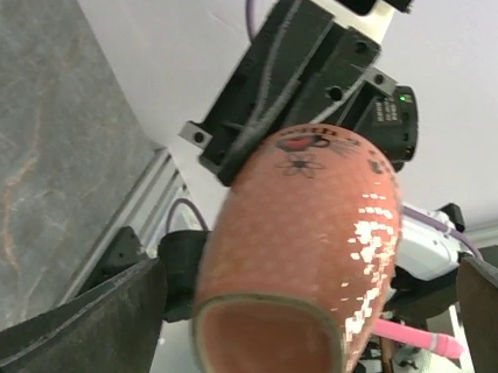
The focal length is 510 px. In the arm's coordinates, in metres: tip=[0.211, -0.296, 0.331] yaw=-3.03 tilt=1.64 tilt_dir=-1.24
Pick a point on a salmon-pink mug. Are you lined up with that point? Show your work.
Salmon-pink mug: at (296, 269)
Going straight down, the gripper lands at: (310, 263)
Offset right in the image: about -0.010 m
Offset up in the image: about -0.012 m
Image right, in the arm's axes = (cos(yaw), sin(yaw)) = (cos(-3.03), sin(-3.03)) = (-0.994, -0.111)
Image up, in the arm's axes = (-sin(yaw), cos(yaw)) = (0.111, -0.994)
Move = offset right * image right + offset up * image up = -0.010 * (-0.994, -0.111) + (-0.012) * (0.111, -0.994) = (0.009, 0.013) m
Goal = tip + move = (0.211, -0.296) + (0.009, 0.013) = (0.220, -0.283) m
Length of the move = sqrt(0.009^2 + 0.013^2) = 0.016 m
Lined up (within 0.02 m)? 0.016 < 0.02, so yes
